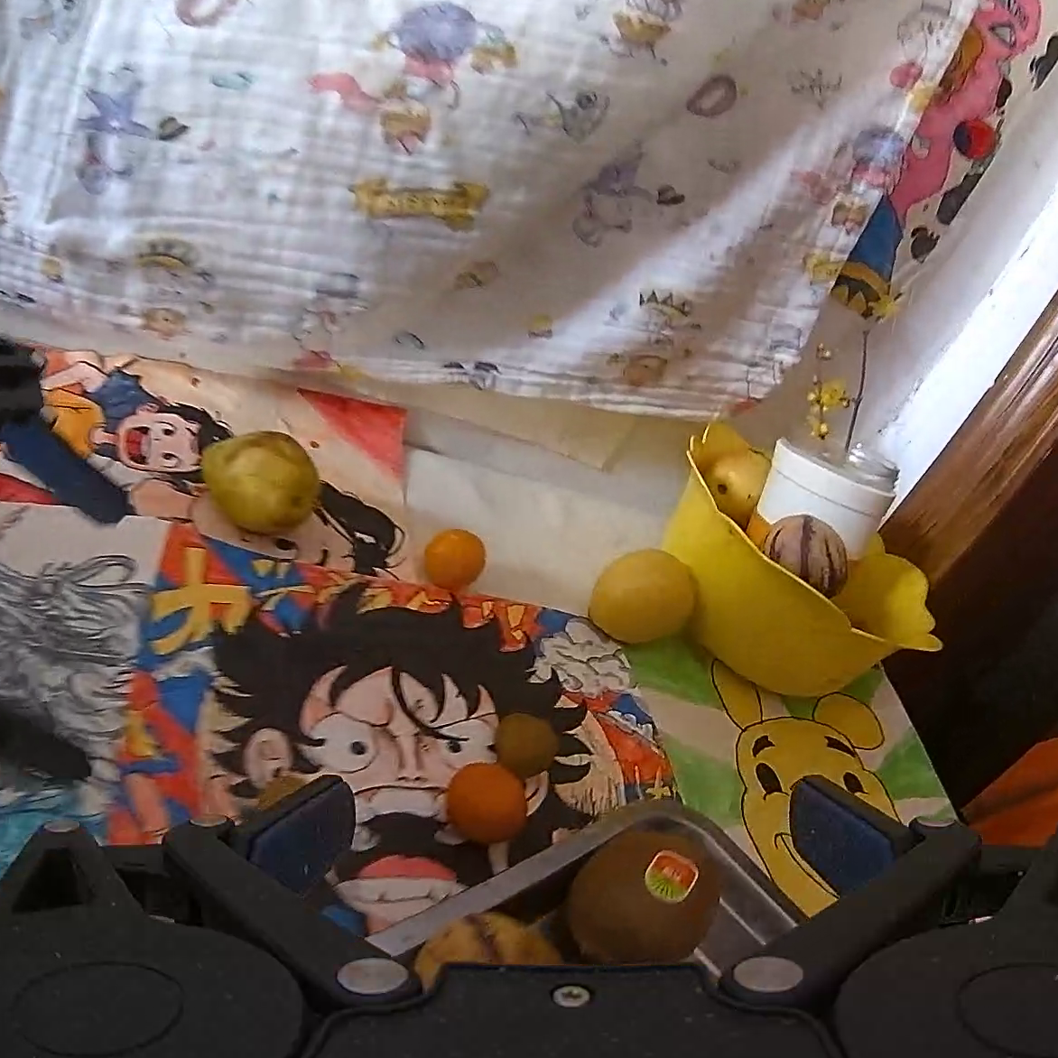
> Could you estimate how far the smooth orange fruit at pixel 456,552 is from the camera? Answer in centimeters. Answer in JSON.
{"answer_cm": 35.5}
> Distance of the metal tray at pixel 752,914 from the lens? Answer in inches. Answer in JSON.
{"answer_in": 11.2}
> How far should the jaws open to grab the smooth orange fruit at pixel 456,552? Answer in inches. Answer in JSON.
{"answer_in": 1.3}
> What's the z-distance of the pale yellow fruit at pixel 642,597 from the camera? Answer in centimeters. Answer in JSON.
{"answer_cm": 38.2}
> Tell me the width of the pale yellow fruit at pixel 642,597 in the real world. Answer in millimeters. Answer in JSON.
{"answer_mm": 64}
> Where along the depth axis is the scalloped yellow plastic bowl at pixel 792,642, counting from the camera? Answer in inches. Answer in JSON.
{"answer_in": 15.0}
